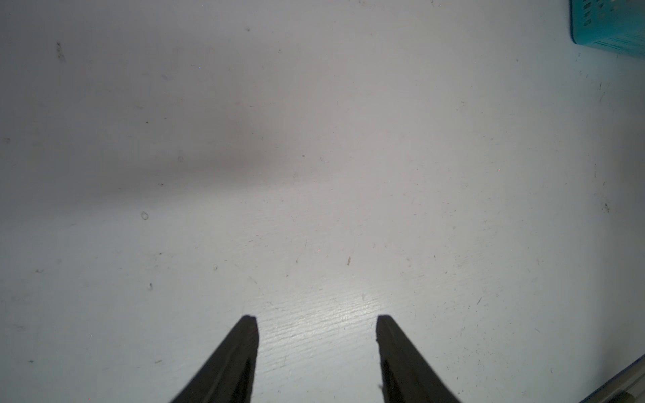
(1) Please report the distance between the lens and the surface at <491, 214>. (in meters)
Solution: 0.283 m
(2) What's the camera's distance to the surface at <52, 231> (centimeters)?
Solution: 14.3 cm
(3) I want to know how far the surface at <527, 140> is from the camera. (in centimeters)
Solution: 30.7 cm
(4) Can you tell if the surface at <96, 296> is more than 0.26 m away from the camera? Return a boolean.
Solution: false
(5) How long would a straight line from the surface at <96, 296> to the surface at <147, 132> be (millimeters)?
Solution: 109 mm
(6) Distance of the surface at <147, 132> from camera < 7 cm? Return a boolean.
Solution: false
